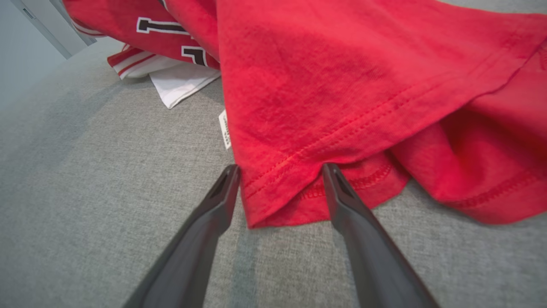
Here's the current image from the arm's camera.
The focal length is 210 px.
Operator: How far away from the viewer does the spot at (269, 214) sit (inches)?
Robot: Maybe 4 inches.
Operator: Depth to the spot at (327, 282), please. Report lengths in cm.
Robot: About 8 centimeters from the camera.
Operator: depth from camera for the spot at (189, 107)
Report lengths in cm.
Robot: It's about 17 centimeters away.
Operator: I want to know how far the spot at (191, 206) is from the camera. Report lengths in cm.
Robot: Its depth is about 12 centimeters.
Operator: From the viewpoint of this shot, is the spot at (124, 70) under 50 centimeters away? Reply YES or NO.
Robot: YES
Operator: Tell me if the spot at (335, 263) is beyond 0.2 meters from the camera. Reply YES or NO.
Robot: NO
